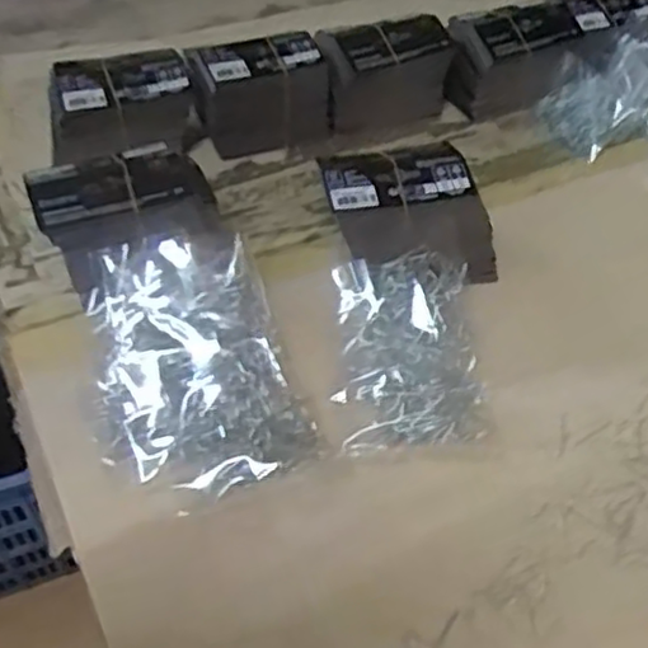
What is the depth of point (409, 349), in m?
0.51
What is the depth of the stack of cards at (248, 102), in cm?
71.1
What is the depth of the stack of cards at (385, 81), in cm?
74.4
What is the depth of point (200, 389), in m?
0.48
